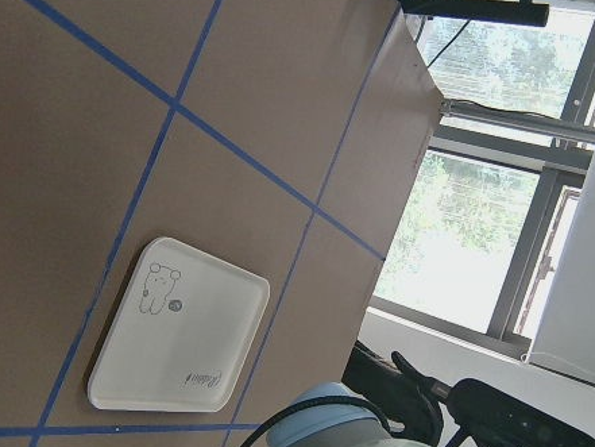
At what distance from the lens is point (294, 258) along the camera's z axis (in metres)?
1.076

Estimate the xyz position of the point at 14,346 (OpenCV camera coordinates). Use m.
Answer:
(-0.286, 0.125, 0.648)

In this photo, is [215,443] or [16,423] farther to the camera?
[215,443]

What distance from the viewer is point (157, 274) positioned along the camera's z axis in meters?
0.792

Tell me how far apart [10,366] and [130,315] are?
0.154 metres

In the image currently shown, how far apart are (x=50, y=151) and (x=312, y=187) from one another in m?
0.511

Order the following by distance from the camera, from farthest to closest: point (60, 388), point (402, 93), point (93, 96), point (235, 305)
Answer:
point (402, 93) > point (235, 305) > point (60, 388) > point (93, 96)

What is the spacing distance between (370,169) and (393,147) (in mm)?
99

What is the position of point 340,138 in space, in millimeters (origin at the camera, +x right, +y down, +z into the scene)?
(76, -148, 1101)

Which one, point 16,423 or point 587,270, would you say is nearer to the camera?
point 16,423

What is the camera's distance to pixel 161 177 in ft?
2.497

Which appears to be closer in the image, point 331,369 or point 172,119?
point 172,119

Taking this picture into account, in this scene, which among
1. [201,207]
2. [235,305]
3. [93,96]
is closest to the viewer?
[93,96]

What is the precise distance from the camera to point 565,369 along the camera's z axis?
7.533ft

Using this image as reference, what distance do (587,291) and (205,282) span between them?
1.916 m

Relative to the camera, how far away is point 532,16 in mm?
1165

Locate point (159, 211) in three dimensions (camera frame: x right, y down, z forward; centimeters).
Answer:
(-16.6, -1.4, 77.4)

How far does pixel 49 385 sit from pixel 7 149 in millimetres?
268

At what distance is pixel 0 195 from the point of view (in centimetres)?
59.5

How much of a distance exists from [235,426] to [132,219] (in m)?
0.480

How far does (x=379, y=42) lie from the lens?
1.126 meters

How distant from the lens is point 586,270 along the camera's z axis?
92.55 inches

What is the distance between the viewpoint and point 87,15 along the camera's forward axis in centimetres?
62.4
